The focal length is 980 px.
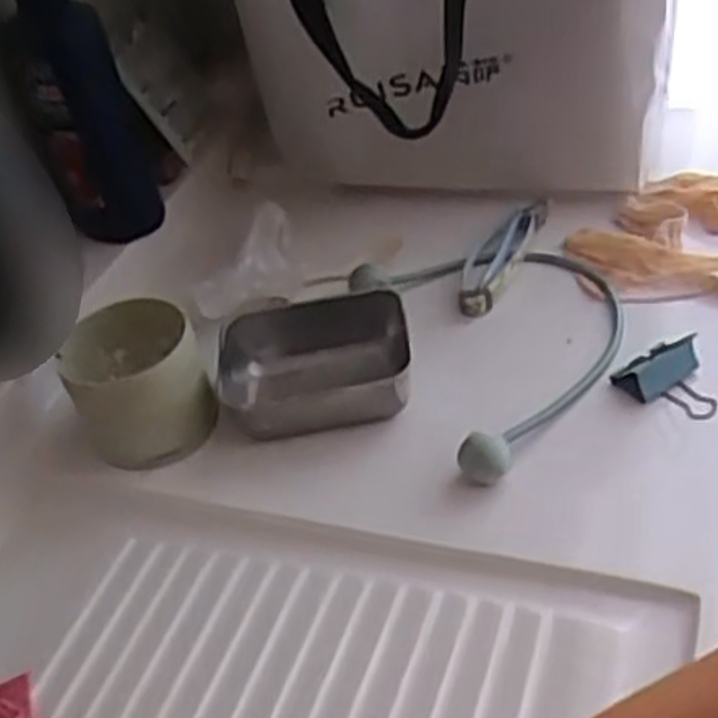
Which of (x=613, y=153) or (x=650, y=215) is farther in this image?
(x=613, y=153)

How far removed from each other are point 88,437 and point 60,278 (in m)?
0.207

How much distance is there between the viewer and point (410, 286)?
2.556 feet

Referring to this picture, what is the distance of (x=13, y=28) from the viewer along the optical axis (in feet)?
2.440

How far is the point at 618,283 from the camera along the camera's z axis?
2.503ft

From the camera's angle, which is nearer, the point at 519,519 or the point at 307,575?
the point at 307,575

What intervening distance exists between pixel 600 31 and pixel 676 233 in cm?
16.9

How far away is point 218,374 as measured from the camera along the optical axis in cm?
71.2

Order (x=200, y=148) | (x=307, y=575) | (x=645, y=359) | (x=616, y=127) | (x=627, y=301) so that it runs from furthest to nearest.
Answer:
(x=200, y=148) > (x=616, y=127) > (x=627, y=301) > (x=645, y=359) > (x=307, y=575)

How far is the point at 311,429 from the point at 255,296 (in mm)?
138

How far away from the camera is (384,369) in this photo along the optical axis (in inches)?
29.54

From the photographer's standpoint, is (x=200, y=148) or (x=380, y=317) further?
(x=200, y=148)

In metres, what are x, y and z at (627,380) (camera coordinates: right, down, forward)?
(0.181, 0.015, 0.662)

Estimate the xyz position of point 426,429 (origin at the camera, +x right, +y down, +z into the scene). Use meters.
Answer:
(0.050, 0.052, 0.724)

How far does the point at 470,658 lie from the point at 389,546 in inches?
3.37

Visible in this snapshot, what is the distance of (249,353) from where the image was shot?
28.91 inches

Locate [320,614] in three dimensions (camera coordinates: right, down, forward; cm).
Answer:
(-2.4, 16.0, 60.6)

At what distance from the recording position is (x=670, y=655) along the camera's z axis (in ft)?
1.768

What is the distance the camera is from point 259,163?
3.158 ft

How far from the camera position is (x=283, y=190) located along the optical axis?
0.971 metres

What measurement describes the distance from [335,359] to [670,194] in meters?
0.320

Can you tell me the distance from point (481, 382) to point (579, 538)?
0.433 ft

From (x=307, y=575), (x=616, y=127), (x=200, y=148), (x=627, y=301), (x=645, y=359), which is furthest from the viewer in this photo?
(x=200, y=148)
